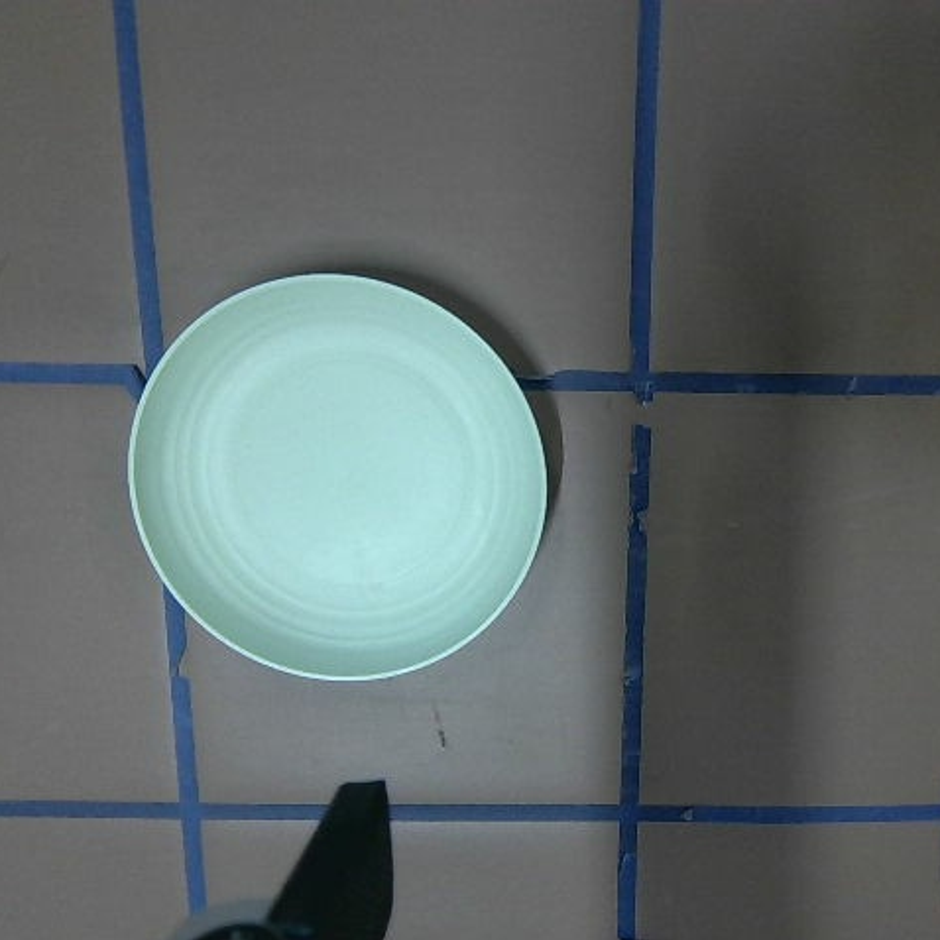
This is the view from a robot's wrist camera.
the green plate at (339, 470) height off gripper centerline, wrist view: 25 millimeters up
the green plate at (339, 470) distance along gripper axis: 305 millimeters
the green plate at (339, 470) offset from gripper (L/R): 142 millimeters to the left
